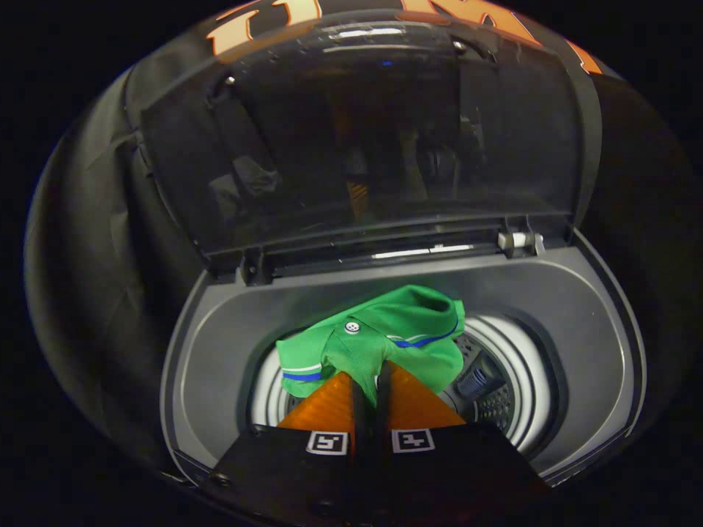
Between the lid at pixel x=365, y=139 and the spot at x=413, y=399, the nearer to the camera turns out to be the spot at x=413, y=399.
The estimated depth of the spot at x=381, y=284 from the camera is 17.3 cm.
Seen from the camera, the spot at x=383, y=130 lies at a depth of 13.9 cm.
